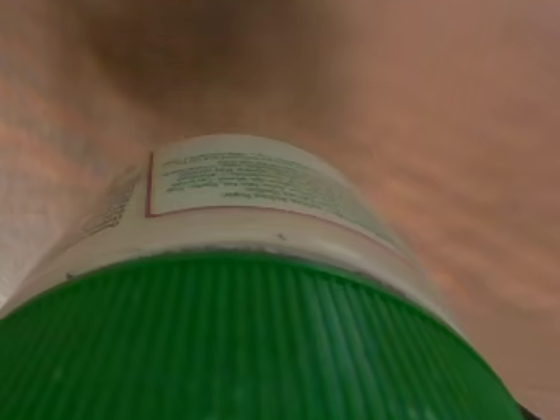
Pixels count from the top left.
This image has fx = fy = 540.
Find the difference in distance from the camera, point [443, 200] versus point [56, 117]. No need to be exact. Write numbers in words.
Eight centimetres.

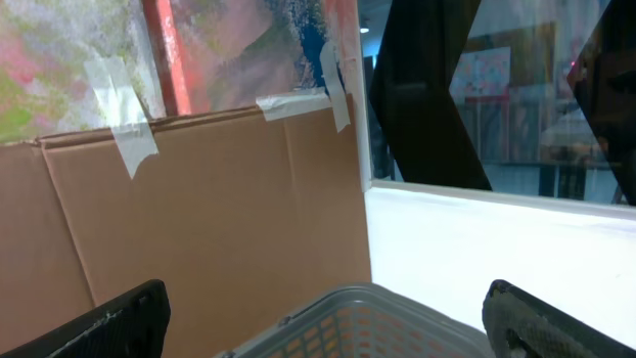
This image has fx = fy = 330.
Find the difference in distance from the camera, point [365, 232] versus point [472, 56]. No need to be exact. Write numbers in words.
Twenty-three centimetres.

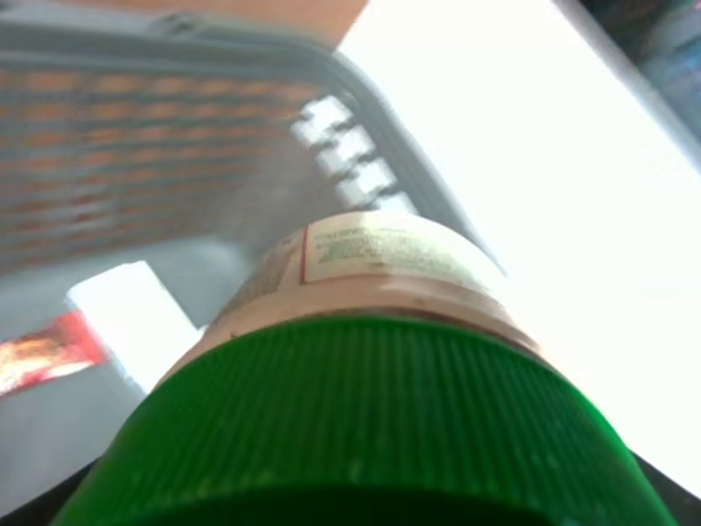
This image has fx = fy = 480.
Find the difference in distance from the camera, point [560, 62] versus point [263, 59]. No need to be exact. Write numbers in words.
Eleven centimetres.

